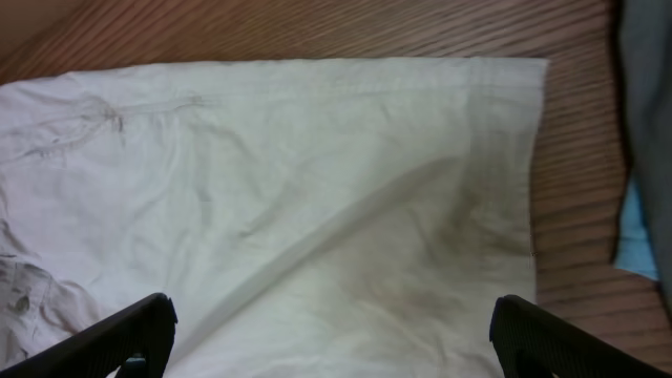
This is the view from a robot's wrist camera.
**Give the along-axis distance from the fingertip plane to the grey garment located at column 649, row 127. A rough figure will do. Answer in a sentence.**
Counting only the direction the gripper points, the grey garment located at column 649, row 127 is ahead of the jaw tips by 4 inches.

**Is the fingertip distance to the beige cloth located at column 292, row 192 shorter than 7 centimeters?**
No

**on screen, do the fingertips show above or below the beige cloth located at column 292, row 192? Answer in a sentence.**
In the camera image, the fingertips are below the beige cloth located at column 292, row 192.

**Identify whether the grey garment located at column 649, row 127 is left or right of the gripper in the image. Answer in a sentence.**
Measured against the claw, the grey garment located at column 649, row 127 lies right.

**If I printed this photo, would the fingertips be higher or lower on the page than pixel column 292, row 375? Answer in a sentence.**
The fingertips are higher in the photo.

